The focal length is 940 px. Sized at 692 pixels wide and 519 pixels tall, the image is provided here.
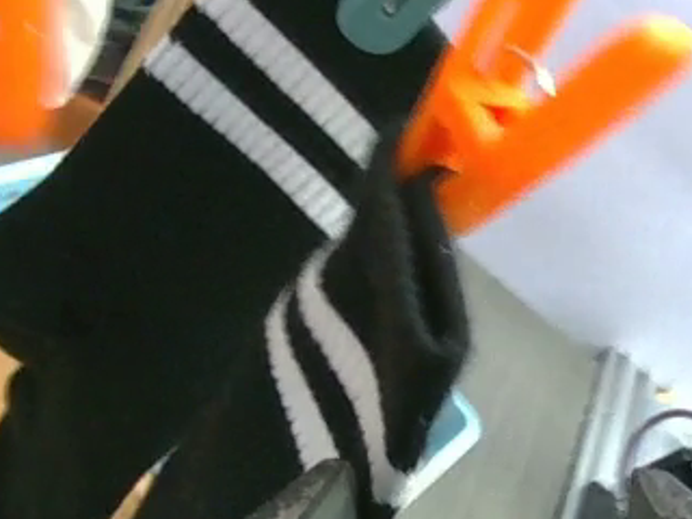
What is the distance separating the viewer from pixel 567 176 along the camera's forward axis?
2.971 ft

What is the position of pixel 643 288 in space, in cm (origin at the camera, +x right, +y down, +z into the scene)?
(30.5, 2.9, 92.9)

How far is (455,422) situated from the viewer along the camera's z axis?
63.4 centimetres

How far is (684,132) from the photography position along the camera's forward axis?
84.4cm

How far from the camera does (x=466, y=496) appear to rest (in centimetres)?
70.7

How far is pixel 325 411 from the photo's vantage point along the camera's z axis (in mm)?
159

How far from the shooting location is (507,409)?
80.2 centimetres

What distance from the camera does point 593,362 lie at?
0.924m

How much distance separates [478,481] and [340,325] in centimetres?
60.2

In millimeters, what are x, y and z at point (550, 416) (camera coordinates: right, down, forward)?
(187, 143, 829)

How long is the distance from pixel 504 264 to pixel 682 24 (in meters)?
0.300

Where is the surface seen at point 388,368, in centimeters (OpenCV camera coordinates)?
(0.7, 1.7, 14.1)

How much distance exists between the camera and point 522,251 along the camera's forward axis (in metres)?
0.961

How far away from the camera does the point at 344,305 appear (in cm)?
15.6

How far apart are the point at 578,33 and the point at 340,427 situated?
29.81 inches
